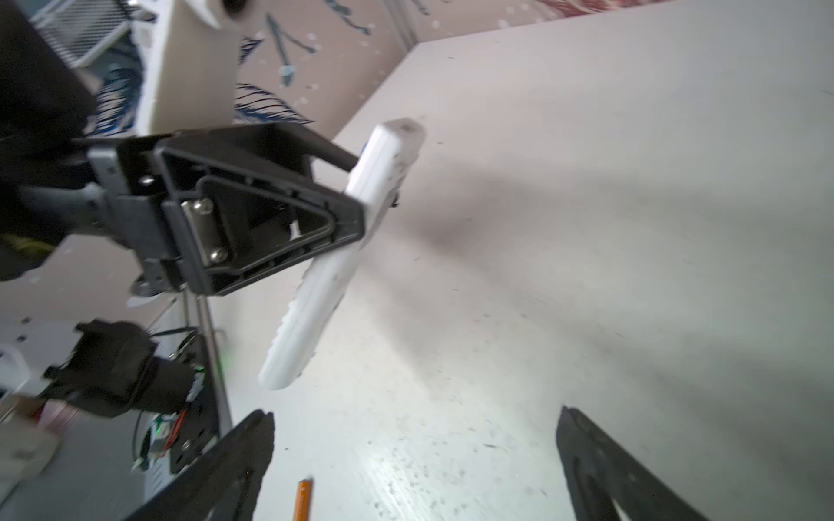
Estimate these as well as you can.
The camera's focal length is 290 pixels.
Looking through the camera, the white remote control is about 123 mm away.
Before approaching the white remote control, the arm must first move 9 mm left and 68 mm up.
